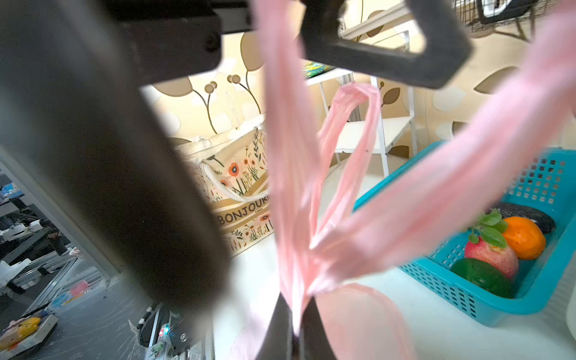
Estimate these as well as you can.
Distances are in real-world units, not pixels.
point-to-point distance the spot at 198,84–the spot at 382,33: 59.3cm
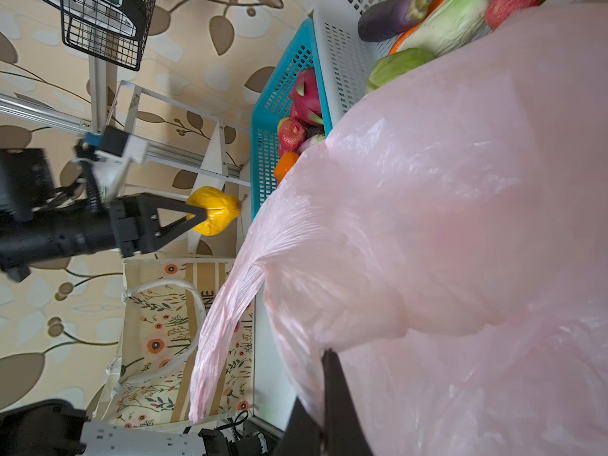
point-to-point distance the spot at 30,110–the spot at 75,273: 41.5cm
